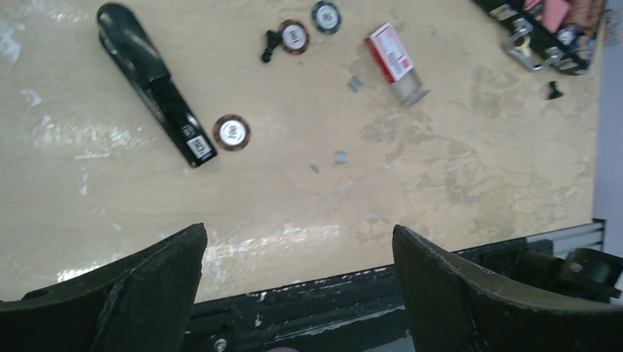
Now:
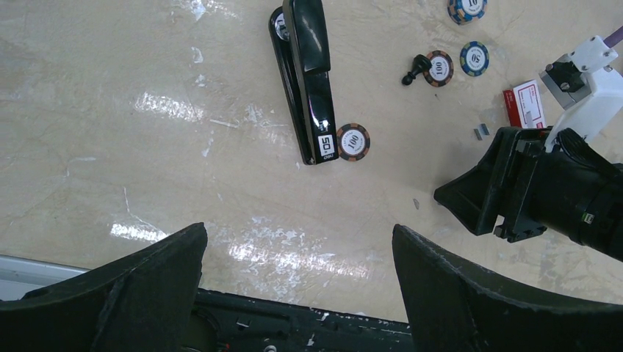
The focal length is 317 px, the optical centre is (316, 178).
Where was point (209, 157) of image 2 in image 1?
[89, 193]
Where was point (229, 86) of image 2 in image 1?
[83, 118]
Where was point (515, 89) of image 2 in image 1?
[372, 35]
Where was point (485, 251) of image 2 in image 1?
[392, 187]
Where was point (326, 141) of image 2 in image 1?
[198, 143]
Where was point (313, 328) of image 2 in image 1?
[256, 310]
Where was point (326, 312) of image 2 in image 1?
[263, 291]
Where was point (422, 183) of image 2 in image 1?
[314, 148]
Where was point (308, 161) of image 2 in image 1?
[192, 165]
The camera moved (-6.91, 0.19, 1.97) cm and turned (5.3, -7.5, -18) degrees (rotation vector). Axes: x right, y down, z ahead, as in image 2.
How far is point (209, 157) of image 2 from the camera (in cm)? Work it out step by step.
Same point in image 1: (89, 193)
Lens distortion: small
With the camera's turn undone = (89, 193) rotated by (-5.3, 7.5, 18) degrees = (148, 160)
Shift in x = 148 − 209 = -61 px
Pixels from centre = 148 − 316 = -168 px
Depth = (focal length × move right − pixels from centre × move ahead) / shift = (317 × (-6.91) − (-168) × 1.97) / (-61) = (-2190.47 − (-330.96)) / (-61) = -1859.51 / (-61) = 30.5 cm
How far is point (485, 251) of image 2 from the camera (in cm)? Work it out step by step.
Same point in image 1: (392, 187)
Lens distortion: small
With the camera's turn undone = (392, 187) rotated by (-5.3, 7.5, 18) degrees = (426, 248)
Shift in x = 426 − 485 = -59 px
Pixels from centre = 426 − 316 = 110 px
Depth = (focal length × move right − pixels from centre × move ahead) / shift = (317 × (-6.91) − 110 × 1.97) / (-59) = (-2190.47 − 216.7) / (-59) = -2407.17 / (-59) = 40.8 cm
